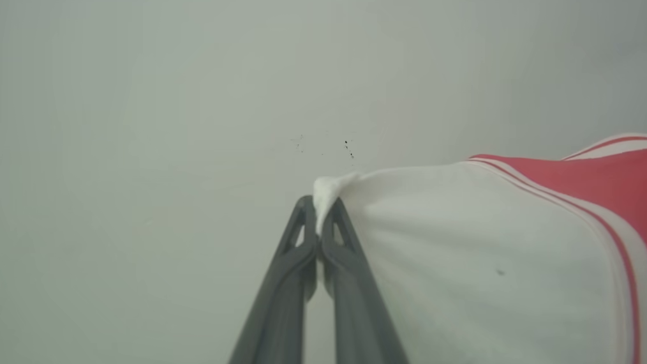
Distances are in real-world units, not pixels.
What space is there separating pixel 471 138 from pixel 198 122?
0.519 meters

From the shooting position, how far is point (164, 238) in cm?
54.5

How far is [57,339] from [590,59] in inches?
46.17

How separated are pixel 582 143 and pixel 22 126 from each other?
3.399 feet

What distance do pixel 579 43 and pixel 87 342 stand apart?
1121 millimetres

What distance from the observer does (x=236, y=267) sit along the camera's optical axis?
555 mm

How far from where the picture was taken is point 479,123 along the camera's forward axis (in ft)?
2.016

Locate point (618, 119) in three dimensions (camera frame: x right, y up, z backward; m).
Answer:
(0.646, 0.136, -0.636)

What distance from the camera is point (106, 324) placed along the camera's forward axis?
0.530 m

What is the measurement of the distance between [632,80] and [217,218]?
36.54 inches

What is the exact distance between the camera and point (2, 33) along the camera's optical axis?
1.544 feet

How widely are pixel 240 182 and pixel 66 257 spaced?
31.6 centimetres

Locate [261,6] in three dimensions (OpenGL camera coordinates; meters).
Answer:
(-0.117, 0.333, -0.589)

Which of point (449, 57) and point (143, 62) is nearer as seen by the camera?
point (143, 62)

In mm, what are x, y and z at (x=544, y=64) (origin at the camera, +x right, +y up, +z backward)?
(471, 250, -635)

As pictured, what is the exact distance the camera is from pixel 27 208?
507 mm

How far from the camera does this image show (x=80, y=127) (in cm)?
51.2

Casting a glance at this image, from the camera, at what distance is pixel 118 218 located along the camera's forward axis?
54.1cm

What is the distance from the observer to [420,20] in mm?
616
